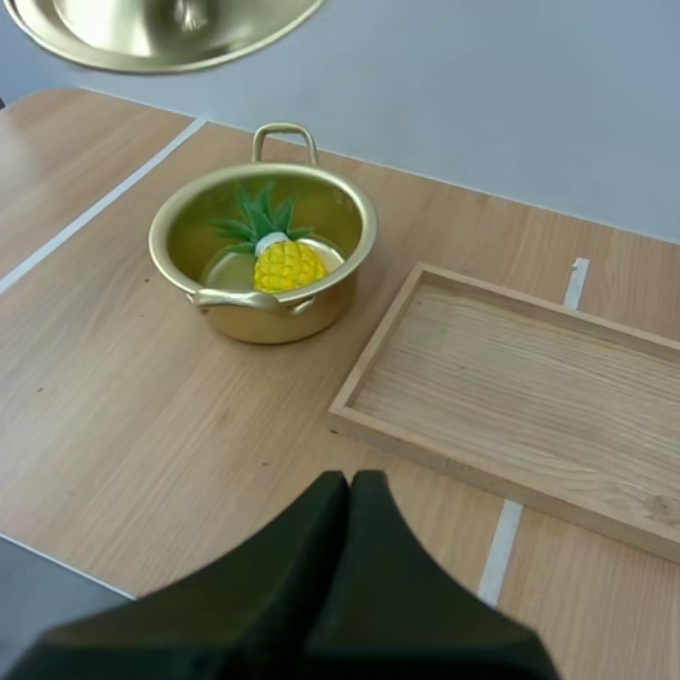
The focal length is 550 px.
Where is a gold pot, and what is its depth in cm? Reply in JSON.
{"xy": [332, 207], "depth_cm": 45.7}
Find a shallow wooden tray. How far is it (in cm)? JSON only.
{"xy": [599, 424], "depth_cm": 38.4}
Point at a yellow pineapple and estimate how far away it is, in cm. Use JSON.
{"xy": [288, 264], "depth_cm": 40.4}
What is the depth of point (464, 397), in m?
0.40
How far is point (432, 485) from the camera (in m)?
0.36
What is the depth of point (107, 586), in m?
0.31
